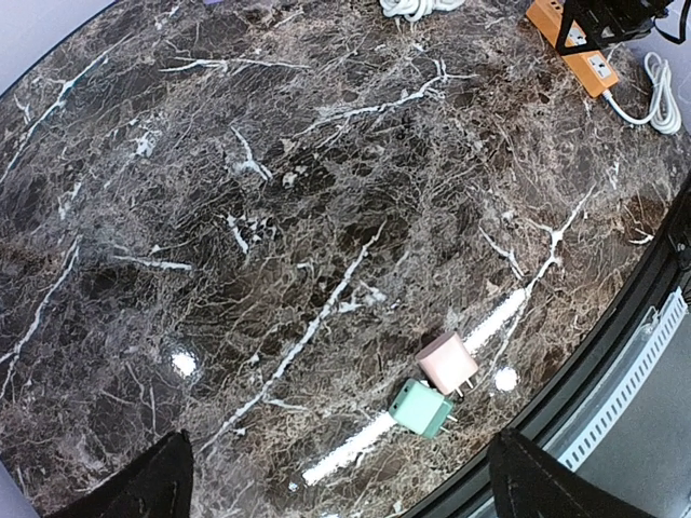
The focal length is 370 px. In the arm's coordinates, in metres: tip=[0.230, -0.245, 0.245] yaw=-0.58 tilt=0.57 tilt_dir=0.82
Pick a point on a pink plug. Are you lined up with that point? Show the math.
Pink plug: pixel (445, 360)
Spot straight below the gripper: (315, 359)
Offset right in the picture ≈ 0.111 m
Offset up in the picture ≈ -0.004 m
Picture right, in the arm's axes = (cos(yaw), sin(yaw)) = (cos(-0.58), sin(-0.58)) = (0.836, -0.548)
Picture up, in the arm's axes = (-sin(yaw), cos(yaw)) = (0.548, 0.836)
Move = offset right * picture right + offset up * picture up = 0.111 * (0.836, -0.548) + (-0.004) * (0.548, 0.836) = (0.091, -0.064) m
Target = tip + move = (0.230, -0.245) + (0.091, -0.064) = (0.321, -0.309) m
Length of the move = sqrt(0.091^2 + (-0.064)^2) = 0.111 m
Lined up (within 0.02 m)? 0.111 >= 0.02, so no
